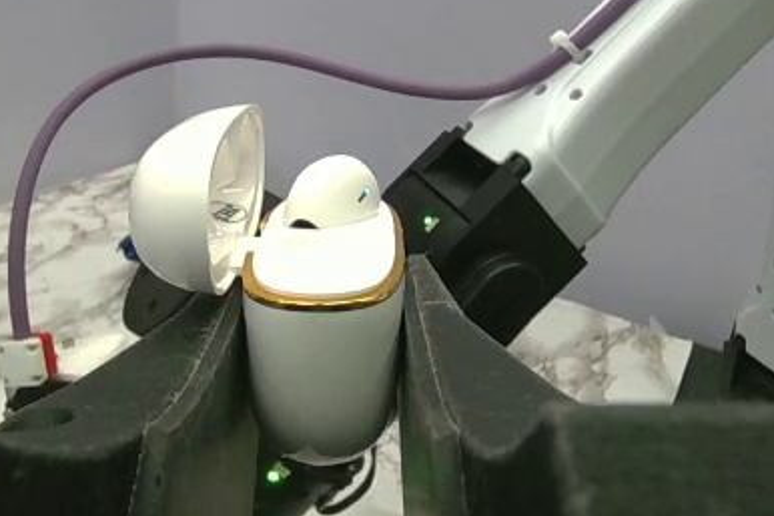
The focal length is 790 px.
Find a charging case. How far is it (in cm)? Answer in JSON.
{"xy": [323, 290], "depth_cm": 10.2}
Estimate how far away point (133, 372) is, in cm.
8.9
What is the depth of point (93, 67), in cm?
94.0
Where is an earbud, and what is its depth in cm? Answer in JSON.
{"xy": [335, 189], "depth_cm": 12.7}
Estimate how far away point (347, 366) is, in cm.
10.2
